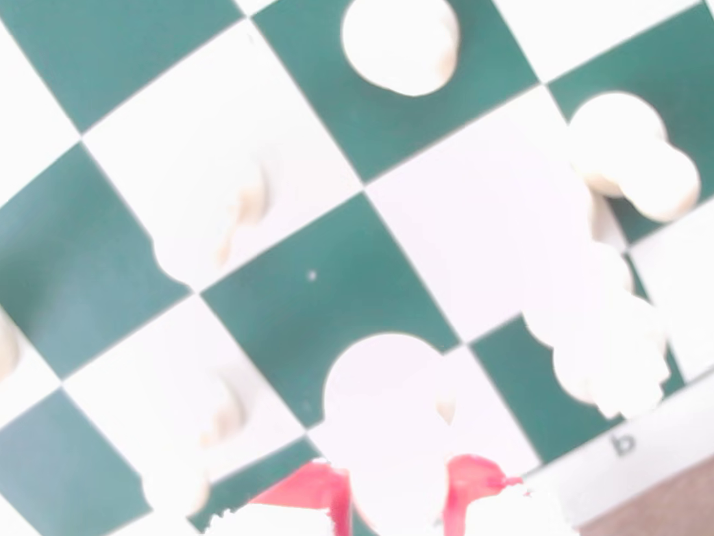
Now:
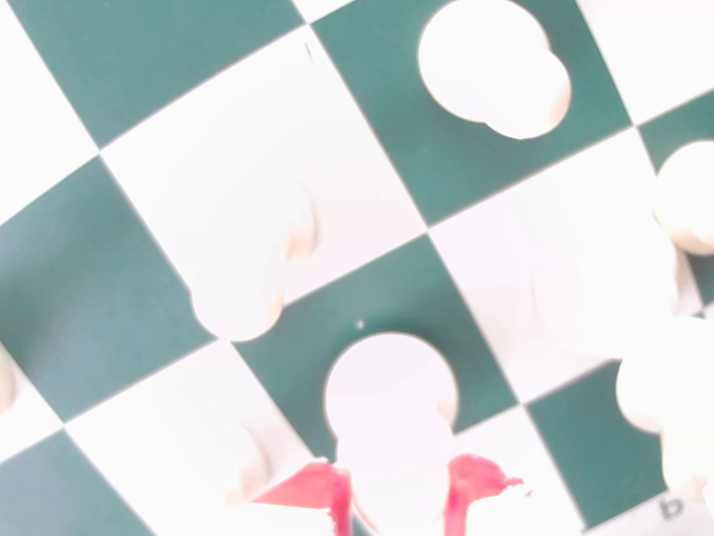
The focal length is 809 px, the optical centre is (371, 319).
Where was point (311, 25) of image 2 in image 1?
[251, 18]
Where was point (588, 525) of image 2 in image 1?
[542, 462]
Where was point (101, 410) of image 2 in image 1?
[94, 366]
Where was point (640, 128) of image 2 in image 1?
[549, 85]
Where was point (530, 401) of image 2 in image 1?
[472, 340]
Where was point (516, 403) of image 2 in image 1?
[459, 342]
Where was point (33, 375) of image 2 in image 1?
[33, 338]
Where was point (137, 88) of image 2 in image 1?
[110, 83]
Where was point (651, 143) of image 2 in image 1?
[560, 98]
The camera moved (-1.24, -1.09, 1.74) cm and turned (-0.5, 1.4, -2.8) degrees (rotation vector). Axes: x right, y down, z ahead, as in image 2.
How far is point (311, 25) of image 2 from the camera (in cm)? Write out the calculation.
Match in image 1: (251, 18)
Lens distortion: too large to triangulate
Depth by eye: about 10.9 cm
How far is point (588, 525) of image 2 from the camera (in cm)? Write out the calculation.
Match in image 1: (542, 462)
Lens distortion: too large to triangulate
Depth by eye: about 15.4 cm
